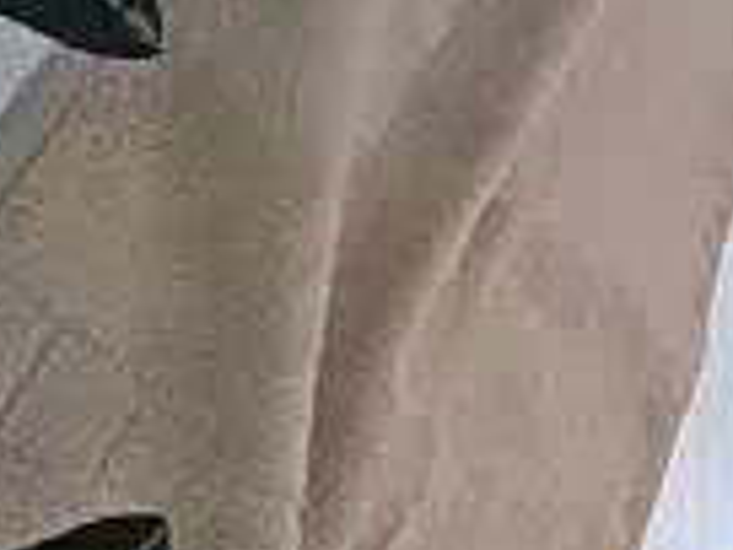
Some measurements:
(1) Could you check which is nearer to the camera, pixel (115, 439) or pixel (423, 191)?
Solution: Pixel (115, 439)
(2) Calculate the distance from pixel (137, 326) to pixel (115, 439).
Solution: Approximately 28 millimeters
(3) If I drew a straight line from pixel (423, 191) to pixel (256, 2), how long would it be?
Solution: Approximately 77 millimeters
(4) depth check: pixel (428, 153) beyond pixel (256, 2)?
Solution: Yes
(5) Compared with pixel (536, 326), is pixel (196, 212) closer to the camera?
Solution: Yes
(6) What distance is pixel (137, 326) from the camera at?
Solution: Approximately 301 millimeters
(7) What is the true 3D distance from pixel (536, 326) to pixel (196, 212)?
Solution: Approximately 149 millimeters
